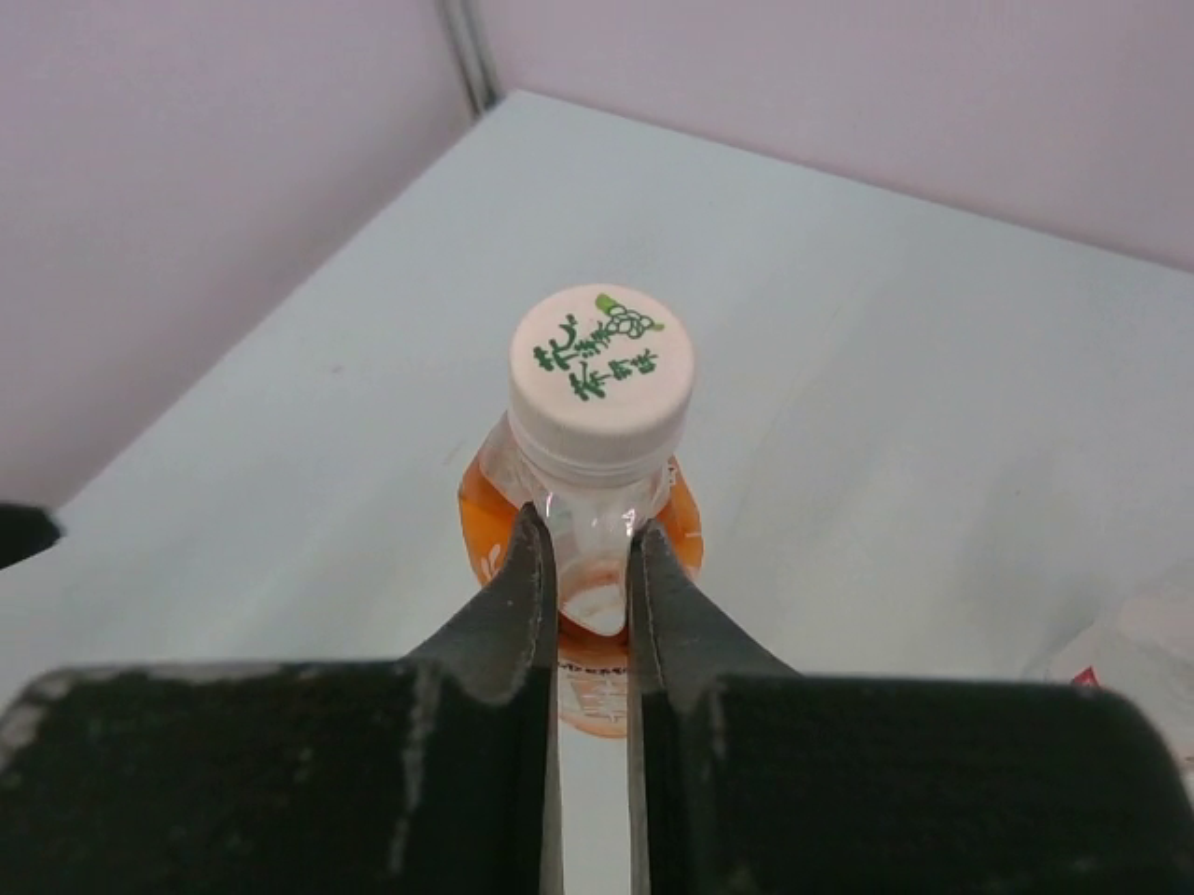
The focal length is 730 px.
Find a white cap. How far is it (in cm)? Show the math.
Location: (603, 362)
Endpoints: (598, 486), (604, 286)
Size in pixels = √((604 - 598)² + (486 - 286)²) = 200 px
Real size ≈ 3.2 cm
Distance = focal length · real size / size in pixels = 730 · 3.2 / 200 = 11.7 cm
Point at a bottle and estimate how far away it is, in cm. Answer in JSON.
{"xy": [583, 442], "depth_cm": 10.9}
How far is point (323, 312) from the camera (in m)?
0.628
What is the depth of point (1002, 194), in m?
0.569
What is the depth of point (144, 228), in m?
0.579
